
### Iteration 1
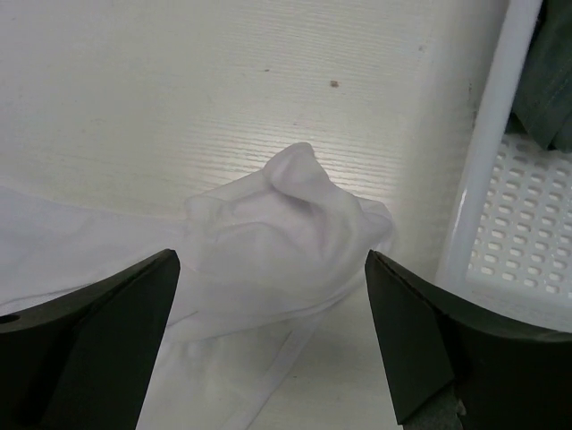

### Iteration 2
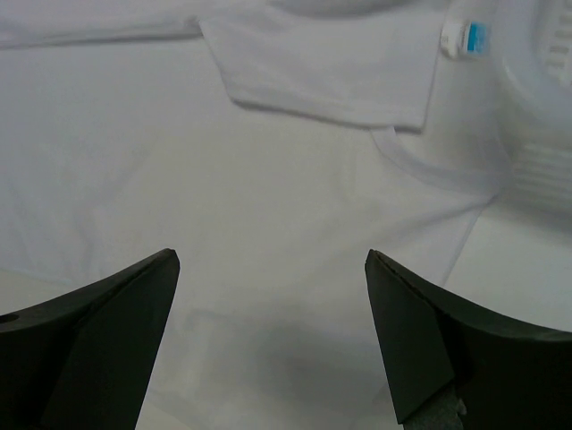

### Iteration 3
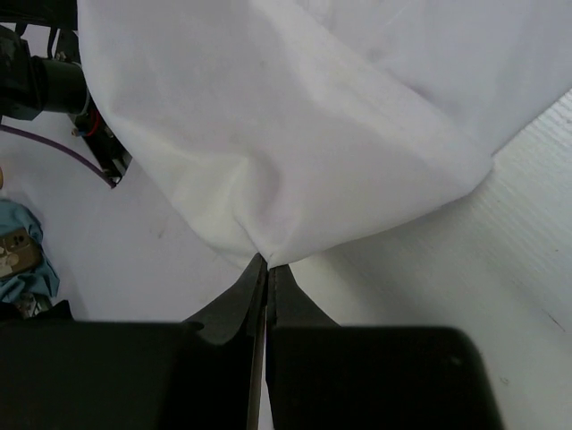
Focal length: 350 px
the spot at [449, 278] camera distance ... 0.236 m
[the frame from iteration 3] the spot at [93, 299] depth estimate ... 0.553 m
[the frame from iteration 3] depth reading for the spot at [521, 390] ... 0.219 m
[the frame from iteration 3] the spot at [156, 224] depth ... 0.418 m
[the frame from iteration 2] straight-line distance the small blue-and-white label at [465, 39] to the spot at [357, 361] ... 0.225 m
